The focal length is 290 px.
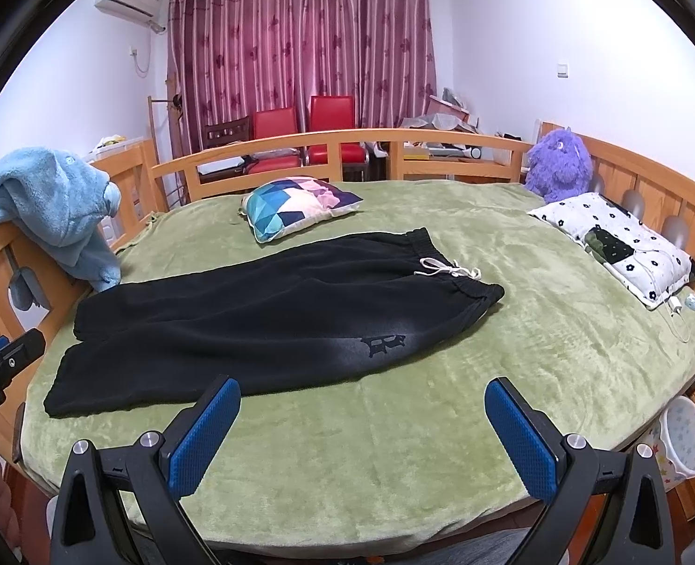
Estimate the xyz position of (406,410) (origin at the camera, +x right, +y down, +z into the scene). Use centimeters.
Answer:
(7.7, 17.0, 35.2)

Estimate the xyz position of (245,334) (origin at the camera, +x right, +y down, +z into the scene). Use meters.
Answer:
(-0.176, 0.087, 0.467)

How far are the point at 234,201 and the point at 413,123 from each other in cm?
168.6

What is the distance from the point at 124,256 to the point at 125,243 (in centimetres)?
10.6

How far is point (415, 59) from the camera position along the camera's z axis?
197.1 centimetres

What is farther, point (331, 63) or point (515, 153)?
point (331, 63)

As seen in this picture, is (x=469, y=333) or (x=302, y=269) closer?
(x=469, y=333)

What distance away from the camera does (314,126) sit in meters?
2.065

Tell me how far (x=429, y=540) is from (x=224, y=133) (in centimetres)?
271.5

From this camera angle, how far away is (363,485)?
26.9 cm

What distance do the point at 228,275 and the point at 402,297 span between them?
0.400 m

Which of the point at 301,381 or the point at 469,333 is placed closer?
the point at 301,381

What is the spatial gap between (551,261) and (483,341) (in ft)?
1.414

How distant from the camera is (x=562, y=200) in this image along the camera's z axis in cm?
98.6

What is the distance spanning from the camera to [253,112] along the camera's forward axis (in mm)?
2072

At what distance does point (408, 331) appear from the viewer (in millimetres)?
452

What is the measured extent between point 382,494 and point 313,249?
20.98 inches

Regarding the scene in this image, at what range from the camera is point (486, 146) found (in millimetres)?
1165

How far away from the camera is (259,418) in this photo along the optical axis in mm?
348

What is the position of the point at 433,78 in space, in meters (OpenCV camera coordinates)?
(0.756, -1.895, 2.088)

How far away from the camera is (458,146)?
6.663 feet

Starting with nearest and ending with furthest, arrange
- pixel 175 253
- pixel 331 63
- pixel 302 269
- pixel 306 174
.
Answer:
pixel 302 269 < pixel 175 253 < pixel 306 174 < pixel 331 63

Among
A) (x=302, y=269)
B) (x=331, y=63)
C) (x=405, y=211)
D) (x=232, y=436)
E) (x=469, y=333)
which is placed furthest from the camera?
(x=331, y=63)
